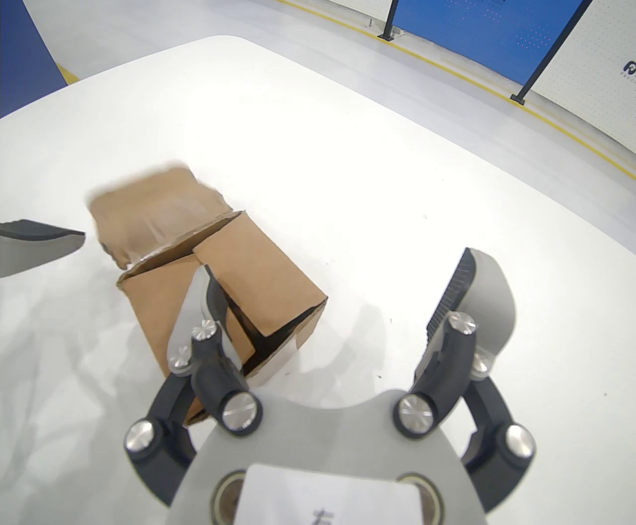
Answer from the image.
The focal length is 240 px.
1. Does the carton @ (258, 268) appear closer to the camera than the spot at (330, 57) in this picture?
Yes
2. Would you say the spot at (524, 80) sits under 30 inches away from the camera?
No
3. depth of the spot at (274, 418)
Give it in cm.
About 5.5 centimeters from the camera.
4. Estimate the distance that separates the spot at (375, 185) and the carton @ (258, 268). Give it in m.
My estimate is 0.215 meters.
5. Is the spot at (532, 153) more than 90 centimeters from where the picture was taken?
Yes
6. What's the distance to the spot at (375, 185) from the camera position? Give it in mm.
About 300 millimeters from the camera.
